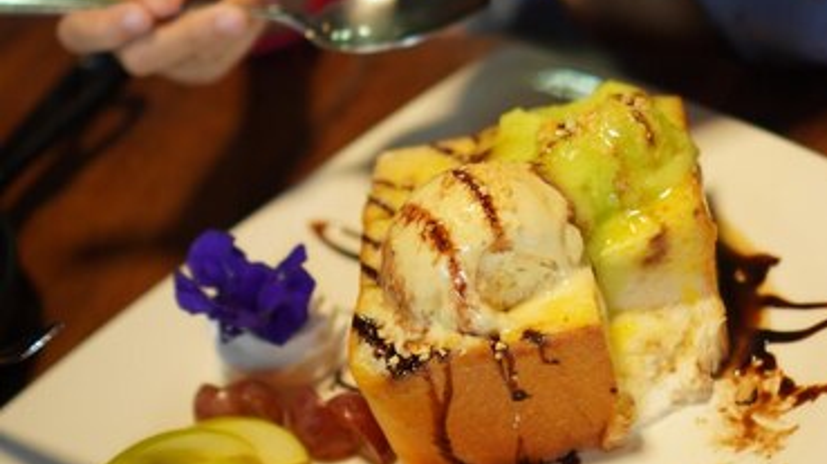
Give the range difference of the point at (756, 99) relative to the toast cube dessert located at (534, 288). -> 13.4 cm
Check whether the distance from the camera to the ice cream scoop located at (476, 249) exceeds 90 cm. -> no
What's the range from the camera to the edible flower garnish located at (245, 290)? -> 63.3 cm
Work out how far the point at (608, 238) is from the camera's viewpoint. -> 59.1 cm
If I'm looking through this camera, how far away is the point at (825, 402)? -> 57.0 cm
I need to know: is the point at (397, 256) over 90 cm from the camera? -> no
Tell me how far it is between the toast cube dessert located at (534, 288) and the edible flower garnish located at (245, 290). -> 10.4 cm
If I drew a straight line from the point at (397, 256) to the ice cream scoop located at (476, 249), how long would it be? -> 2.5 cm
